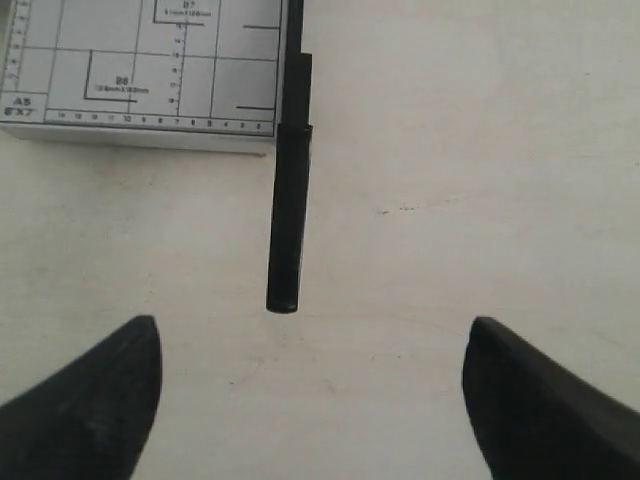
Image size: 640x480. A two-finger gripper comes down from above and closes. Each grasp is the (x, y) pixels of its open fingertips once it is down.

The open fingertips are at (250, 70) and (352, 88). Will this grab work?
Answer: No

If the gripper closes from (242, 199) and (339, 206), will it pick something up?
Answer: Yes

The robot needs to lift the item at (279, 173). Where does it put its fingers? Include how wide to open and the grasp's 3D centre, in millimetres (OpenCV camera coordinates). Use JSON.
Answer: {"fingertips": [[252, 199], [329, 206]], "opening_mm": 39, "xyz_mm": [-12, -5, 252]}

